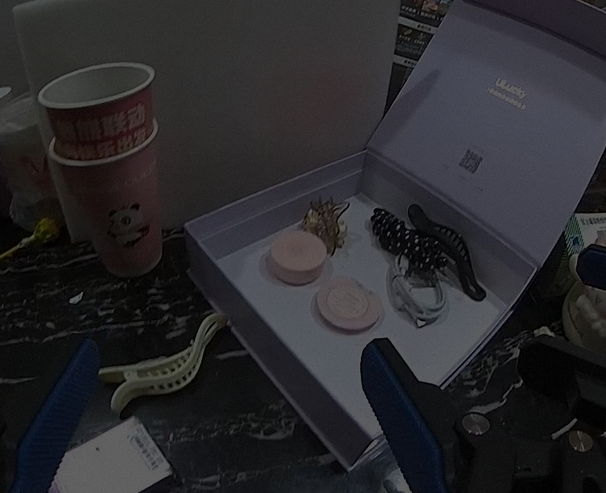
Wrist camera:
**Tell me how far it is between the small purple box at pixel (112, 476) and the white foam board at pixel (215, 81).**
31.3 centimeters

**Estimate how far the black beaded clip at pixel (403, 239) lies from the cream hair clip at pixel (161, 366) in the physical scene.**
23.7 centimeters

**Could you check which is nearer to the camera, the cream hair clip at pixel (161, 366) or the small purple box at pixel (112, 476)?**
the small purple box

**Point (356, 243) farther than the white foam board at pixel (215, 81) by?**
8.3 centimeters

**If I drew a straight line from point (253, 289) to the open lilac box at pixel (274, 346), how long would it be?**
9.1 centimeters

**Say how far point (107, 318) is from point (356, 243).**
24.4 centimeters

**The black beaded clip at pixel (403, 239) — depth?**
37.0 centimeters

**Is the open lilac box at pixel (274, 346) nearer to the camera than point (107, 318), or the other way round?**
the open lilac box at pixel (274, 346)

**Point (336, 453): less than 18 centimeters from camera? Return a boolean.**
false

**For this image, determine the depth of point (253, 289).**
34.9 centimeters

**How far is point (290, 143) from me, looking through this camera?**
38.8 centimeters

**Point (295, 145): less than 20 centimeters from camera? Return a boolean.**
false

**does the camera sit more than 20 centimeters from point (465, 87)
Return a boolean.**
true

